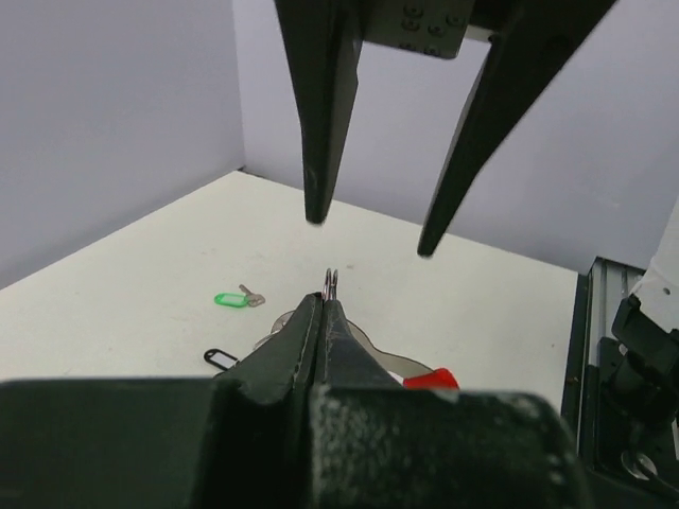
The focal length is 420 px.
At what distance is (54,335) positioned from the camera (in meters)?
0.505

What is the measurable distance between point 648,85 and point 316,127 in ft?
2.041

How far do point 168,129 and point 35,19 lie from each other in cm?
25.2

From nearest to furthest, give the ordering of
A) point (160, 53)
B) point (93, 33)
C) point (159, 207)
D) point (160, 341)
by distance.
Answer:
1. point (160, 341)
2. point (93, 33)
3. point (160, 53)
4. point (159, 207)

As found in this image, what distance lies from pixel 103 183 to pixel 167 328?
30.6cm

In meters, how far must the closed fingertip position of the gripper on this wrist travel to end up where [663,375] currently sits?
0.390

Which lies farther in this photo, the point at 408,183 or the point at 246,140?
the point at 246,140

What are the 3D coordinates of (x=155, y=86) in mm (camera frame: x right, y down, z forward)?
(-308, -292, 699)

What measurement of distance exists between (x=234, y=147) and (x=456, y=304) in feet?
1.974

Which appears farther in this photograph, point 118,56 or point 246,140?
point 246,140

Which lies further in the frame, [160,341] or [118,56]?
[118,56]

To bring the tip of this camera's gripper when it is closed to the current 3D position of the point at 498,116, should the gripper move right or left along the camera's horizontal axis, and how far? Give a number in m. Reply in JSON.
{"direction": "right", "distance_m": 0.051}

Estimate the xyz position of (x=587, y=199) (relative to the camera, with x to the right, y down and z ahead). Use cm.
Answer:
(39.7, -9.4, 65.6)

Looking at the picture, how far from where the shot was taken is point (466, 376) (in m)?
0.486

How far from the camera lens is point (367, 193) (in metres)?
0.843

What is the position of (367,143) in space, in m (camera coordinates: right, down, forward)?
(0.057, -0.219, 0.790)

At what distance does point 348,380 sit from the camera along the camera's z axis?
0.078 meters

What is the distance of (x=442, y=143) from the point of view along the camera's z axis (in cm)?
72.2

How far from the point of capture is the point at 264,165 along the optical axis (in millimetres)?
946

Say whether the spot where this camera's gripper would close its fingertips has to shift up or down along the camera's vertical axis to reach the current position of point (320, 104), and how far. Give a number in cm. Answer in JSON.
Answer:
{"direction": "up", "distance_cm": 6.6}

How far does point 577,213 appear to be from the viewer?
2.209 feet

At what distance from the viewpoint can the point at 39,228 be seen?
1.991 ft

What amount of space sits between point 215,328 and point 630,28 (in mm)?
658

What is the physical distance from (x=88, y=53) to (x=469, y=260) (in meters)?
0.650

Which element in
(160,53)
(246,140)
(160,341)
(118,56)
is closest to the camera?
(160,341)

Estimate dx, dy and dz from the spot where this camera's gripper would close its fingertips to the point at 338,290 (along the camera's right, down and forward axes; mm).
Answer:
(7, 27, 455)

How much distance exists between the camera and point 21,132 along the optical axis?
0.546m
